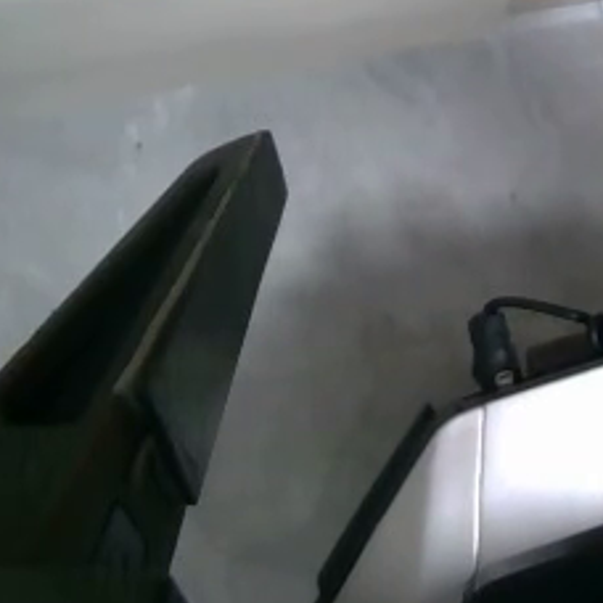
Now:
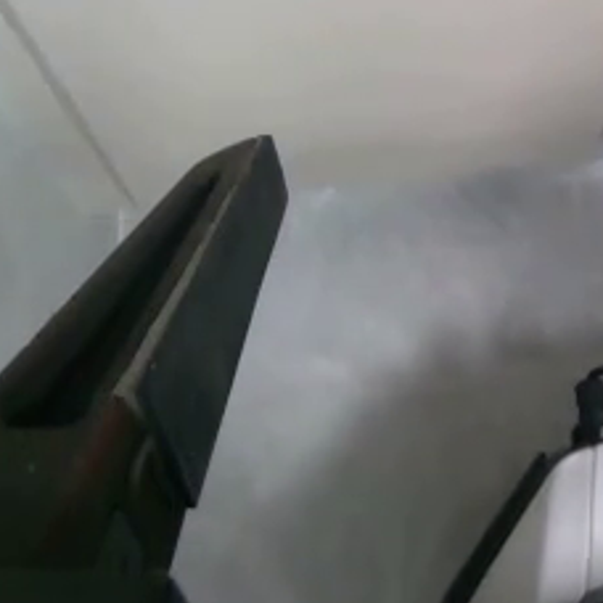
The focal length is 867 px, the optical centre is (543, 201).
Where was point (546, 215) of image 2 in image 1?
[463, 82]
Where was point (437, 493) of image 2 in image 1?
[347, 409]
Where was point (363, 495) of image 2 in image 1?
[264, 417]
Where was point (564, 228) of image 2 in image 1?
[486, 97]
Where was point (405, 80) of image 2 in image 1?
out of view
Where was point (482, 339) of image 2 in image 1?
[392, 235]
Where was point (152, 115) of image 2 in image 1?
out of view
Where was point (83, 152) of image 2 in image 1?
out of view
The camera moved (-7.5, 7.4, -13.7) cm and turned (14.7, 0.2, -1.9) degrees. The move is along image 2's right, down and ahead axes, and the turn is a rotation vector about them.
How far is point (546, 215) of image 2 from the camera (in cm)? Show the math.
In image 1: (463, 82)
Lens distortion: small
Without the rotation = (463, 82) rotated by (-14.7, -0.2, 1.9) degrees = (460, 303)
Parallax in y = 303 - 215 = 88 px
Pixels from centre = 303 - 201 = 102 px
Depth = (focal length * move down - pixels from centre * move ahead) / parallax = (867 * 7.4 - 102 * (-13.7)) / 88 = (6415.8 - (-1397.4)) / 88 = 7813.2 / 88 = 88.8 cm
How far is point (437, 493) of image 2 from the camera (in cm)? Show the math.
In image 1: (347, 409)
Lens distortion: small
Without the rotation = (347, 409) rotated by (-14.7, -0.2, 1.9) degrees = (312, 658)
Parallax in y = 658 - 493 = 165 px
Pixels from centre = 658 - 201 = 457 px
Depth = (focal length * move down - pixels from centre * move ahead) / parallax = (867 * 7.4 - 457 * (-13.7)) / 165 = (6415.8 - (-6260.9)) / 165 = 12676.7 / 165 = 76.8 cm
